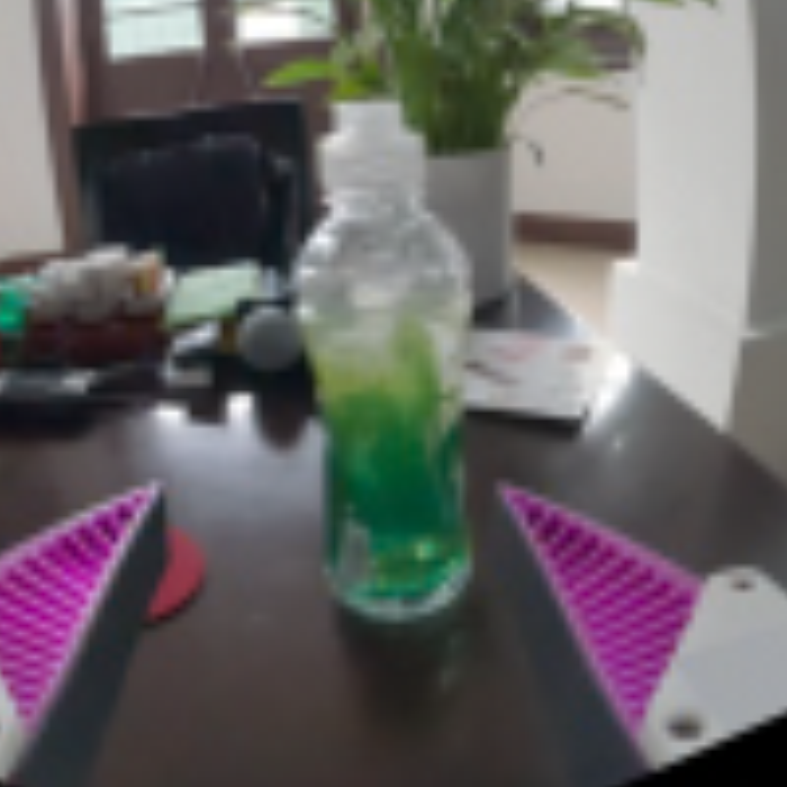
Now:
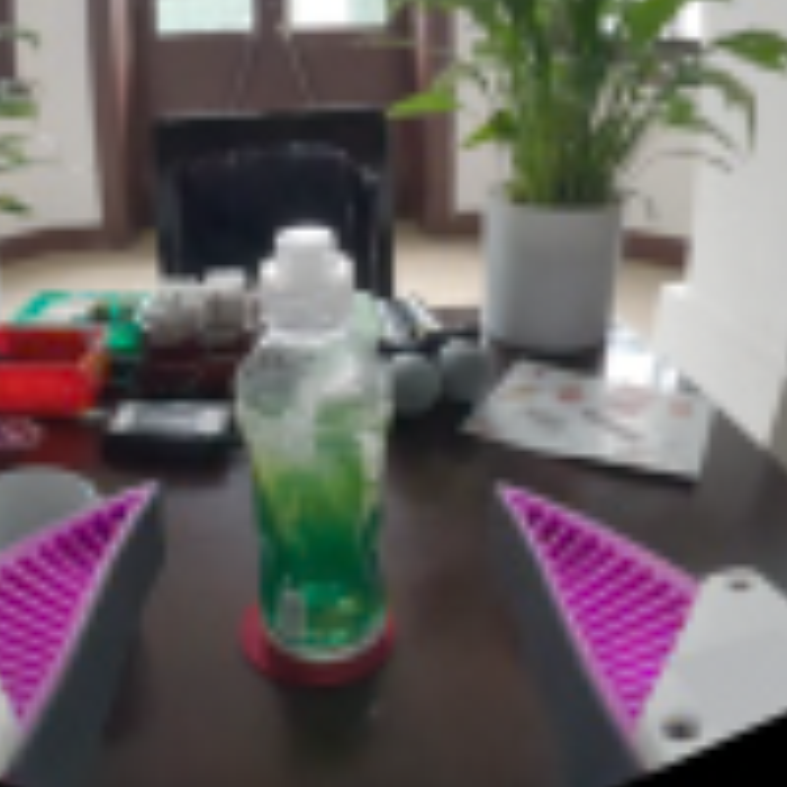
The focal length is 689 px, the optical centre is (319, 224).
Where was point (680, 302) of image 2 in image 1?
[632, 278]
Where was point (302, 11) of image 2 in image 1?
[250, 27]
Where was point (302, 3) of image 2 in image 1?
[250, 19]
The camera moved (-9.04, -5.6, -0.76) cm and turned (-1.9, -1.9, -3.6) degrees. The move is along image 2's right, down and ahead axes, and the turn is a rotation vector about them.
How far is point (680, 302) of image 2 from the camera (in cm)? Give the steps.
Same point in image 1: (632, 278)
Lens distortion: too large to triangulate
Depth ≈ 139.8 cm
